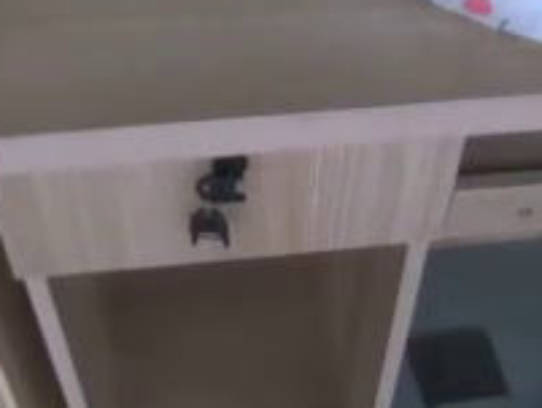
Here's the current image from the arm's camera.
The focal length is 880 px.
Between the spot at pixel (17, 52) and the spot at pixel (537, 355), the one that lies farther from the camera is the spot at pixel (537, 355).
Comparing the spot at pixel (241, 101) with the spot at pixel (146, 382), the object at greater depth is the spot at pixel (146, 382).
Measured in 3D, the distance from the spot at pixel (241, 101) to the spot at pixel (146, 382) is 58 cm.
